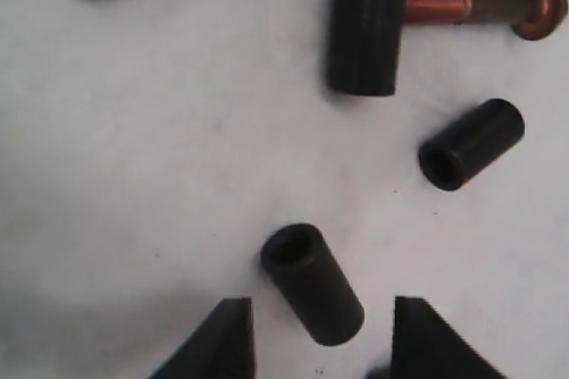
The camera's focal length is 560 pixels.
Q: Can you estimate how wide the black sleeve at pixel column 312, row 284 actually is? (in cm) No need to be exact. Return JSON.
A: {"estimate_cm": 2}
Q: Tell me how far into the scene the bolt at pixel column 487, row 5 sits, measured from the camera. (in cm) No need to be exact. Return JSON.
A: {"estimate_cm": 17}
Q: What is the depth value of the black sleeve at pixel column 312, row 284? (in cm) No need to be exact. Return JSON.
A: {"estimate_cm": 15}
